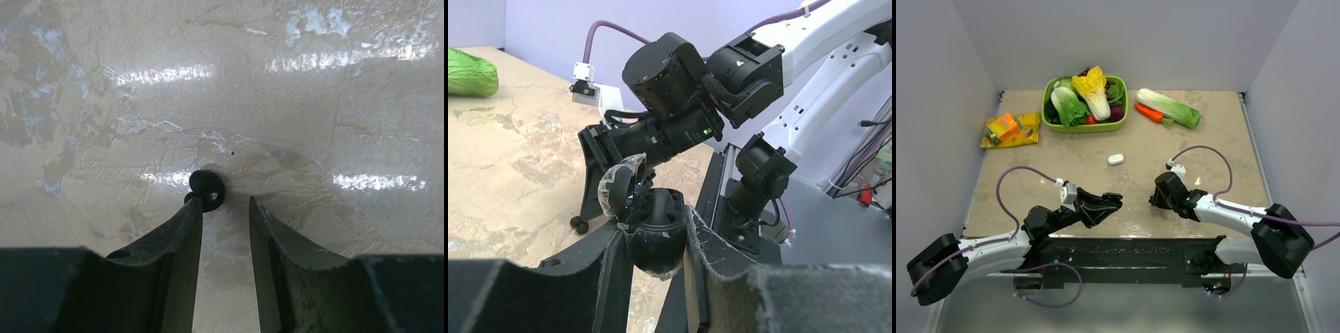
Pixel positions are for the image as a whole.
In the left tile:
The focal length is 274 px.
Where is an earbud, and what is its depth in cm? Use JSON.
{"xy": [206, 186], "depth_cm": 15.8}
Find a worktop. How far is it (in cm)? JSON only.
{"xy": [313, 104], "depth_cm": 13.8}
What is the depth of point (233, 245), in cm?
16.9
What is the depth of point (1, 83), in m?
0.189
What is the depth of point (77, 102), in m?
0.176
